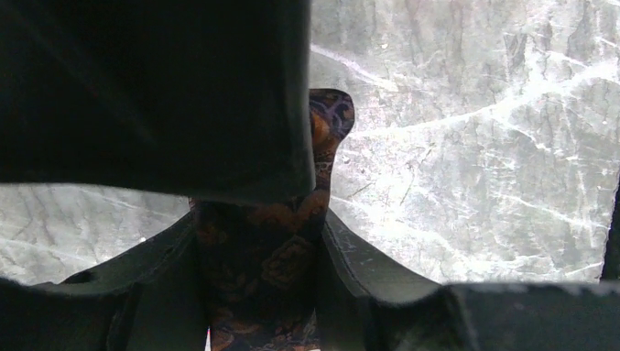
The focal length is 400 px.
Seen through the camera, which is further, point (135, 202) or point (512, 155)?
point (512, 155)

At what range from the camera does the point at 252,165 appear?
68mm

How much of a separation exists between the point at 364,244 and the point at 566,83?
0.401 ft

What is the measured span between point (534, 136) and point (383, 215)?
70 mm

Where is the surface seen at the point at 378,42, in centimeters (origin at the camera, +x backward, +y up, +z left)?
(-14.6, 4.9, -2.5)

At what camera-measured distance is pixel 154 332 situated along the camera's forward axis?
69mm

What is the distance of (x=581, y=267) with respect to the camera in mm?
194

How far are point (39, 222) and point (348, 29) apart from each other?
13.7cm

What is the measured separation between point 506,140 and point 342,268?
117 mm

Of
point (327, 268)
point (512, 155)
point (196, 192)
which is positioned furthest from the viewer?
point (512, 155)

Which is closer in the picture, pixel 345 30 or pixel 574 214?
pixel 345 30

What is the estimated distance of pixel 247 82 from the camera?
0.06 metres

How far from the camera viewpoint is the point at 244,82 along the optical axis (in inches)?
2.15

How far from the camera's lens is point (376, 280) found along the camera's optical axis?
75 mm

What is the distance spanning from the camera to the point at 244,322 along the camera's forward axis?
11.6 centimetres

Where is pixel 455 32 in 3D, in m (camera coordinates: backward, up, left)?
(-0.150, 0.054, -0.054)

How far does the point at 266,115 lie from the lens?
61 millimetres

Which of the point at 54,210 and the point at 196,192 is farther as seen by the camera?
the point at 54,210

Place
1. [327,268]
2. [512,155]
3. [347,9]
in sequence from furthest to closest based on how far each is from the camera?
1. [512,155]
2. [347,9]
3. [327,268]

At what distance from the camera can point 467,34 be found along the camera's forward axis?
15.1 centimetres

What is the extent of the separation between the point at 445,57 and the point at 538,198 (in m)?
0.08

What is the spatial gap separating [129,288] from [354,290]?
0.123ft

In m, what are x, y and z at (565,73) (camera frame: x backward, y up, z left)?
(-0.163, 0.041, -0.101)
